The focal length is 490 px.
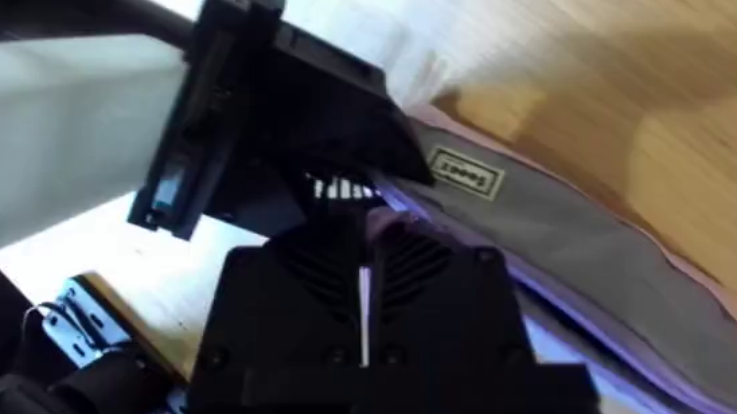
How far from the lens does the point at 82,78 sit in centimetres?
12.7

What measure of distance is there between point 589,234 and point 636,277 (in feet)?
0.09

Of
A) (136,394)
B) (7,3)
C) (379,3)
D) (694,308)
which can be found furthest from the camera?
(136,394)

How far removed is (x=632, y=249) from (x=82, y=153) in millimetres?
230

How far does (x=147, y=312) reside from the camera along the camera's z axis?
419mm

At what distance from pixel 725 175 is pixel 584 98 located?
3.29 inches

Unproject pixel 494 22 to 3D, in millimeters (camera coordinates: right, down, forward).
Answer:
(74, -110, 288)

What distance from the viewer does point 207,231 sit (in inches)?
15.08

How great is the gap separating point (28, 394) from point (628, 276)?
1.192ft

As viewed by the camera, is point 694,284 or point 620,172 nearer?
point 694,284

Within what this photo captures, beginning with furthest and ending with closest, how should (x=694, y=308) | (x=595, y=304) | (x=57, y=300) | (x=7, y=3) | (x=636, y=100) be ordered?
(x=57, y=300)
(x=636, y=100)
(x=694, y=308)
(x=595, y=304)
(x=7, y=3)

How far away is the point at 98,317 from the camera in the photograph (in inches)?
16.69

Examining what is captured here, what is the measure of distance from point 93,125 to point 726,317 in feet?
0.91

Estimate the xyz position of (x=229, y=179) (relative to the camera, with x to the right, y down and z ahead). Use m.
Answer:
(-0.057, -0.011, 0.202)

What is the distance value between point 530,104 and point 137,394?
0.36 meters

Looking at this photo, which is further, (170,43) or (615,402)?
(615,402)

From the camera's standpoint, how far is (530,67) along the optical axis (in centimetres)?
28.7

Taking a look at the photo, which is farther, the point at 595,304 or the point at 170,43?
the point at 595,304

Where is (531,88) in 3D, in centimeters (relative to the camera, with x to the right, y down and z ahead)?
(9.6, -7.0, 28.9)

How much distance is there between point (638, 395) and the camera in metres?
0.21

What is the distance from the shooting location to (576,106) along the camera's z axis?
0.28 m

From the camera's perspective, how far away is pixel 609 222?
23.9 centimetres

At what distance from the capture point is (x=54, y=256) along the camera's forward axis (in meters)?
0.44
